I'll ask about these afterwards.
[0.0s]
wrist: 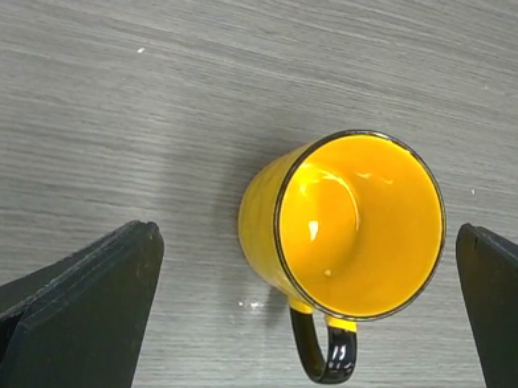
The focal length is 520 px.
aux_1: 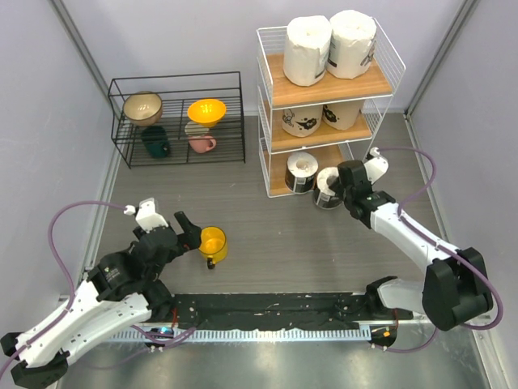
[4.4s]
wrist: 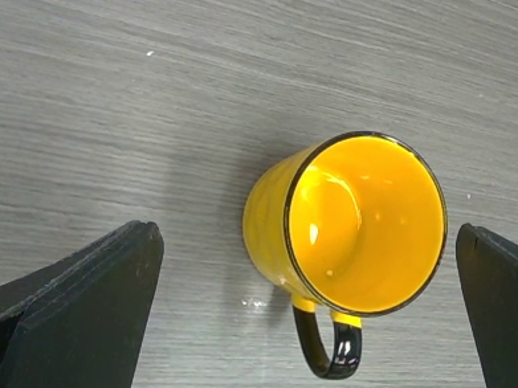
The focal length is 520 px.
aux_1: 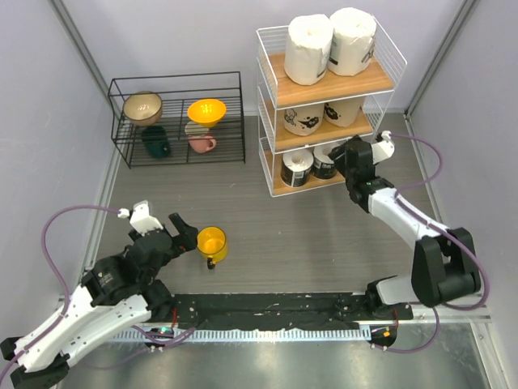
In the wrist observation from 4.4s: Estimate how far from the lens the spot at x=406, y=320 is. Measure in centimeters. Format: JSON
{"estimate_cm": 34.1}

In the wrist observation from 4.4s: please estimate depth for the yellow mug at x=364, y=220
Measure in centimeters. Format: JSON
{"estimate_cm": 31.9}

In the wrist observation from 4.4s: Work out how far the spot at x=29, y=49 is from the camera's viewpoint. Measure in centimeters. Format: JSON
{"estimate_cm": 28.4}

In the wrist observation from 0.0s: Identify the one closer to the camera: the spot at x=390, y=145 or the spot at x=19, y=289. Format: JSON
{"estimate": "spot at x=19, y=289"}

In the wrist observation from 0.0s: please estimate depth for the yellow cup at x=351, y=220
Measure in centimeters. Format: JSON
{"estimate_cm": 31.6}

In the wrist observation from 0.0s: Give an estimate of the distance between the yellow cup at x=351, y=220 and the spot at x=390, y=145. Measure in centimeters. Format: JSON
{"estimate_cm": 8.7}

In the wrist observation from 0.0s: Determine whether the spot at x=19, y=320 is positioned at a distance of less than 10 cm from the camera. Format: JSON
{"estimate": true}

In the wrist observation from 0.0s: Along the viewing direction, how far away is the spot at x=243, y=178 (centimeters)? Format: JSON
{"estimate_cm": 30.8}

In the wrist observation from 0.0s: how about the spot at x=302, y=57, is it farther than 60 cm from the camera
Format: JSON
{"estimate": false}

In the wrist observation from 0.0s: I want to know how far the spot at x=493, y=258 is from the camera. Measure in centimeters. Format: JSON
{"estimate_cm": 11.9}

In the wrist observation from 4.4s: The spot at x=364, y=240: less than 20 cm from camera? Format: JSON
{"estimate": false}

